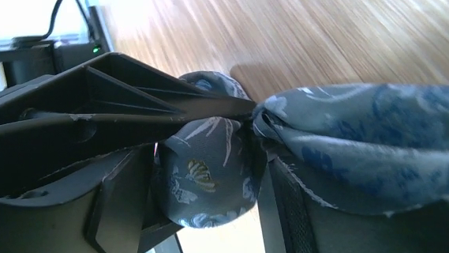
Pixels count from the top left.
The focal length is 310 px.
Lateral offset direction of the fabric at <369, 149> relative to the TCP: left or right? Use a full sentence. To grasp the fabric at <369, 149>, the jaws have to slide right.
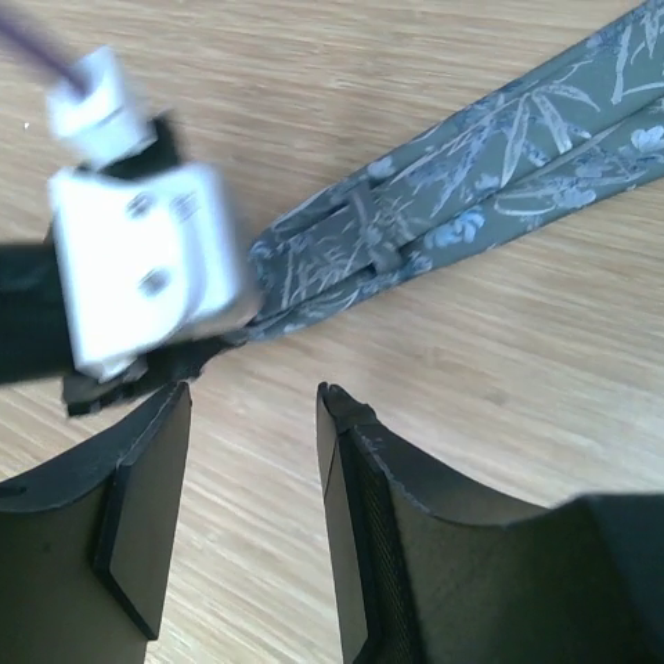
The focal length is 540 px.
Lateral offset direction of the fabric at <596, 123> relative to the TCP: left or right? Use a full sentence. To grasp the fabric at <596, 123>, the jaws have to slide right.
